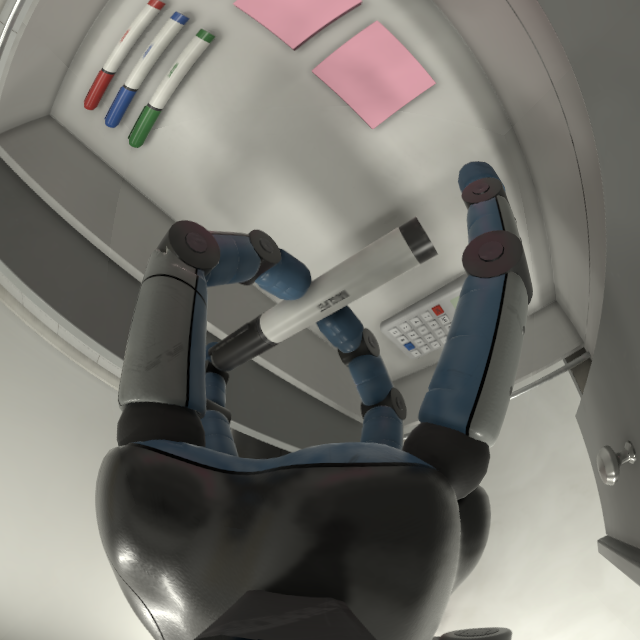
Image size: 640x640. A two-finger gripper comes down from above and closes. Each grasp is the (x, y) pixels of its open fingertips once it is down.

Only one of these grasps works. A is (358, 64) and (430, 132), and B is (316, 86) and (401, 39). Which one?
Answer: B

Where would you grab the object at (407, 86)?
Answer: [[337, 40], [407, 110]]

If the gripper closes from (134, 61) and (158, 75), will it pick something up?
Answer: Yes

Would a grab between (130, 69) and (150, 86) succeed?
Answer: Yes

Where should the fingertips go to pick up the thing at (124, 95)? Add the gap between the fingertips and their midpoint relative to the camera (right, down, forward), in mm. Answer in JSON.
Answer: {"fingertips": [[133, 63], [156, 78]], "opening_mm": 37, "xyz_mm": [-168, -239, 143]}

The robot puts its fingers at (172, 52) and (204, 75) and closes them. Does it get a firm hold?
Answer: Yes

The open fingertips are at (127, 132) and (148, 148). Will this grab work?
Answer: No

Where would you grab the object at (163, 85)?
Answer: [[157, 82], [182, 98]]

